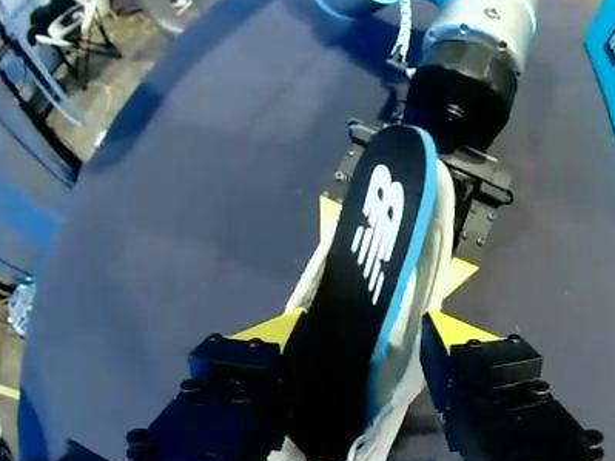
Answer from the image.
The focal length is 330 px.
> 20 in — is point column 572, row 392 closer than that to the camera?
yep
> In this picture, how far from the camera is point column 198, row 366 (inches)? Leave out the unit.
3.4
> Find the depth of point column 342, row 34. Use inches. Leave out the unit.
14.2
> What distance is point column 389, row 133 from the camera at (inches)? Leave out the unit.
5.8
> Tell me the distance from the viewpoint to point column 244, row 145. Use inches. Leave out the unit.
12.3
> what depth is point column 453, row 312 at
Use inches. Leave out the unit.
9.0
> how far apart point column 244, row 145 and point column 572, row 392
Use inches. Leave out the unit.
15.2
